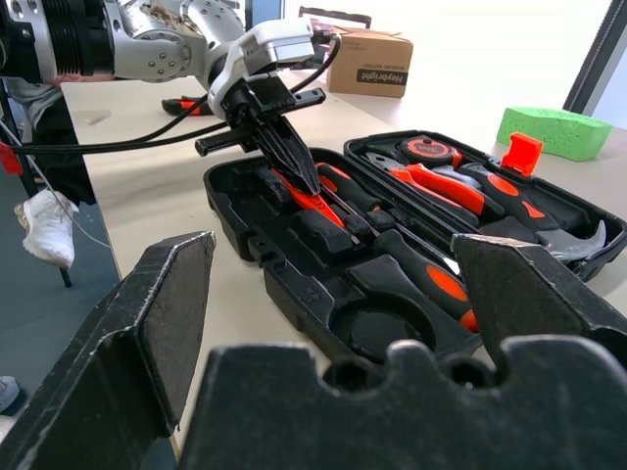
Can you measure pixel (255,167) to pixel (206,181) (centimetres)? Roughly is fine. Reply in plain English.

A straight line from pixel (255,167) to pixel (206,181) would be 5 centimetres long.

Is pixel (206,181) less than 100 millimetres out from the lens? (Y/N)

N

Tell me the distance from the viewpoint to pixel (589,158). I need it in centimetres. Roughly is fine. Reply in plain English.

From the lens, pixel (589,158) is about 51 centimetres away.

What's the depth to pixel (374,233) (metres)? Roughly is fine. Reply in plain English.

Seen from the camera, pixel (374,233) lies at a depth of 0.28 metres.

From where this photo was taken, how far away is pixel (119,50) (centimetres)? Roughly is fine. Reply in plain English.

In camera coordinates, pixel (119,50) has a depth of 28 centimetres.

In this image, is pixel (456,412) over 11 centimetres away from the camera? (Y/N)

N

